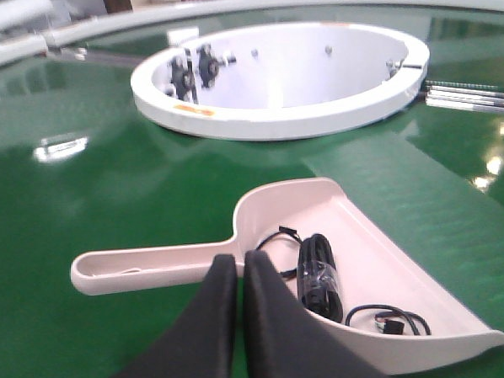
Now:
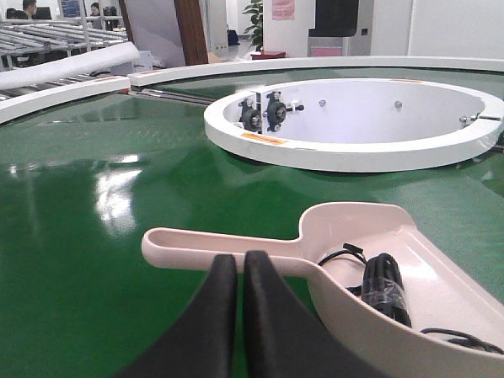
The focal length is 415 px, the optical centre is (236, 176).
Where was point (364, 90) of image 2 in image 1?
[295, 37]
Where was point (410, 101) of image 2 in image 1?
[340, 46]
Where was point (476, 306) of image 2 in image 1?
[400, 274]
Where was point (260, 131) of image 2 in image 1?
[194, 91]
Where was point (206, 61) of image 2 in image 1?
[130, 6]
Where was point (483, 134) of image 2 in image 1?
[406, 86]
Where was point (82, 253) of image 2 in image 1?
[14, 265]
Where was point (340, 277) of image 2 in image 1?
[278, 258]
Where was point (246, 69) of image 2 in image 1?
[173, 16]
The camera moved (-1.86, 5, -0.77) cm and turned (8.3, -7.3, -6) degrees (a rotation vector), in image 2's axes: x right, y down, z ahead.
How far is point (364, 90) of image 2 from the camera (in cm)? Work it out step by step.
Same point in image 1: (295, 37)
Lens distortion: small
With the camera's turn undone = (295, 37) rotated by (-8.3, 7.3, 6) degrees = (358, 108)
Shift in y = 108 - 90 = 18 px
Pixels from centre = 108 - 176 = -68 px
Depth = (focal length * move down - pixels from centre * move ahead) / shift = (415 * 5 - (-68) * (-0.77)) / 18 = (2075 - 52.36) / 18 = 2022.64 / 18 = 112.4 cm
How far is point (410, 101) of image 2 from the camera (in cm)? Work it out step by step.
Same point in image 1: (340, 46)
Lens distortion: small
With the camera's turn undone = (340, 46) rotated by (-8.3, 7.3, 6) degrees = (404, 120)
Shift in y = 120 - 101 = 19 px
Pixels from centre = 120 - 176 = -56 px
Depth = (focal length * move down - pixels from centre * move ahead) / shift = (415 * 5 - (-56) * (-0.77)) / 19 = (2075 - 43.12) / 19 = 2031.88 / 19 = 106.9 cm
